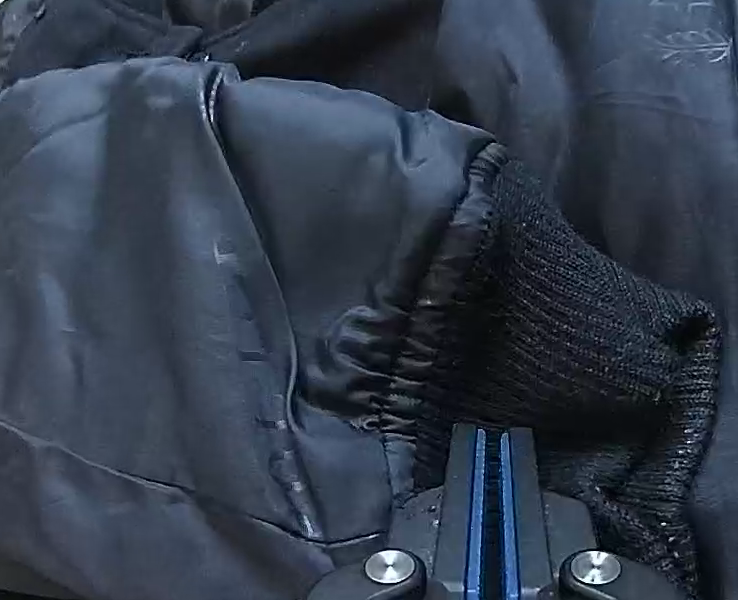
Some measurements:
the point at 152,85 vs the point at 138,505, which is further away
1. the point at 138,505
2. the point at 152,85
2
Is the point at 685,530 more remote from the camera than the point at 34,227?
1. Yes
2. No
2
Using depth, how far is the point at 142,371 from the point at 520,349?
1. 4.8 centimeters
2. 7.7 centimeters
2
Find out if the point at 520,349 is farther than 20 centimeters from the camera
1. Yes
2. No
2
